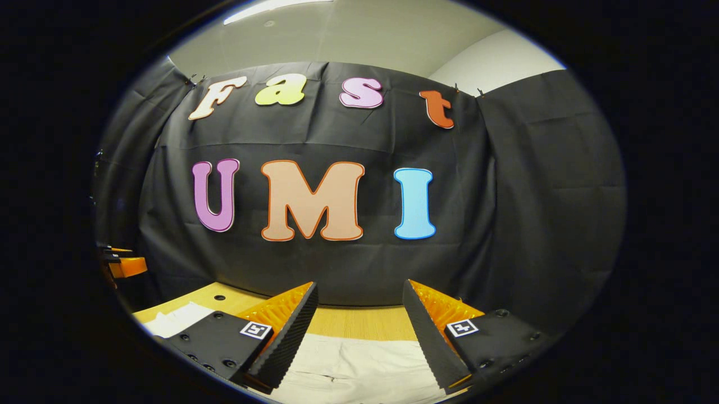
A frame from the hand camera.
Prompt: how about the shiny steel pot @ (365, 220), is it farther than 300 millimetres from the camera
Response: I can't spot any shiny steel pot.

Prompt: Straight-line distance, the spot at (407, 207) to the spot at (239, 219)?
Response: approximately 641 millimetres

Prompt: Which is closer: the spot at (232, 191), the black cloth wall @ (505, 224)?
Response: the spot at (232, 191)

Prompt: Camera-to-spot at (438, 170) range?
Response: approximately 705 millimetres

